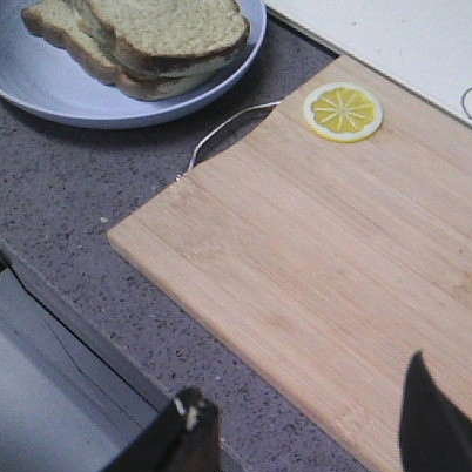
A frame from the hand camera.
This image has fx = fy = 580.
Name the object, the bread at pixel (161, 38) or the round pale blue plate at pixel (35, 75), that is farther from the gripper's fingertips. The round pale blue plate.
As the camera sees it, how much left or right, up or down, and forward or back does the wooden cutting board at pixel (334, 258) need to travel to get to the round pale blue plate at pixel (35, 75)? Left 22.2 centimeters; up 14.1 centimeters; forward 8.7 centimeters.
